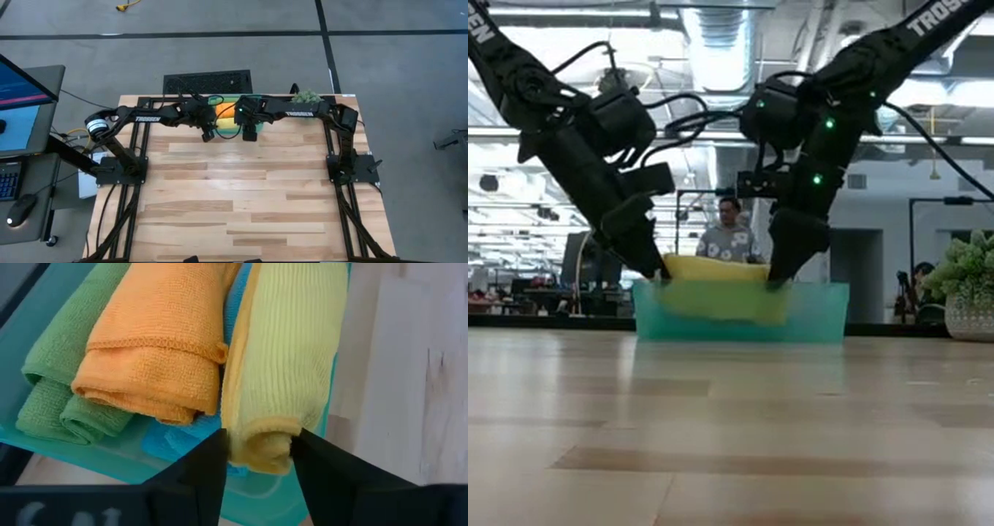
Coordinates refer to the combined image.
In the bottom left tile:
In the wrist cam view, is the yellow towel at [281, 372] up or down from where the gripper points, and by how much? 31mm up relative to the gripper axis.
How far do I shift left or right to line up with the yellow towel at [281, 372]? Maybe 9mm right.
